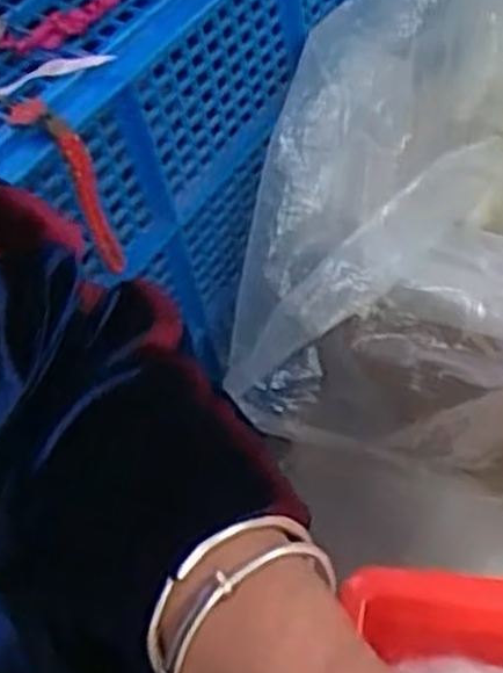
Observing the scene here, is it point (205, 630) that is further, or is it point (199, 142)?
point (199, 142)

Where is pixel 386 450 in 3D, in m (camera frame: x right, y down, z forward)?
(0.109, 0.090, 0.760)

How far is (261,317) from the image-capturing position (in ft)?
2.26

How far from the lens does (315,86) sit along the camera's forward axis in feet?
2.12

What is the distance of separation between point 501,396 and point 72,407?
0.37 meters

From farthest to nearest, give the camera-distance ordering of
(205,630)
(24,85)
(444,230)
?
(444,230) → (24,85) → (205,630)

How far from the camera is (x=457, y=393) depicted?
2.196 ft

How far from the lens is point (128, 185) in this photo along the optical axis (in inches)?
24.28

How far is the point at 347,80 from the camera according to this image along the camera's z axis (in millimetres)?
667

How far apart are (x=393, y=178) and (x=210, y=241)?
0.15 metres

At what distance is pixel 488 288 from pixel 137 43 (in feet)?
1.02

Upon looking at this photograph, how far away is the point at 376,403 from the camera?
2.316 feet

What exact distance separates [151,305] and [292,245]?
0.27 meters

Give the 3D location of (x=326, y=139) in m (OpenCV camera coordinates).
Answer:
(0.053, -0.141, 0.656)

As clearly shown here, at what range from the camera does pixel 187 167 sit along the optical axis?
661 millimetres

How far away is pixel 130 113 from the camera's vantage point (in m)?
0.58

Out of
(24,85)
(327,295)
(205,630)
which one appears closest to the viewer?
(205,630)

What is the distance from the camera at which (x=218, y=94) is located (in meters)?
0.65

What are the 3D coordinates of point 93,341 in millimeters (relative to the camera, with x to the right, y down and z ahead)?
(-63, 1, 393)

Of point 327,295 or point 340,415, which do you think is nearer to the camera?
point 327,295

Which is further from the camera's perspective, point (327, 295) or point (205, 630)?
point (327, 295)

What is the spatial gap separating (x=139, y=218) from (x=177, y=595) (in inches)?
14.31

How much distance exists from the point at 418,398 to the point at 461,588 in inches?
12.48
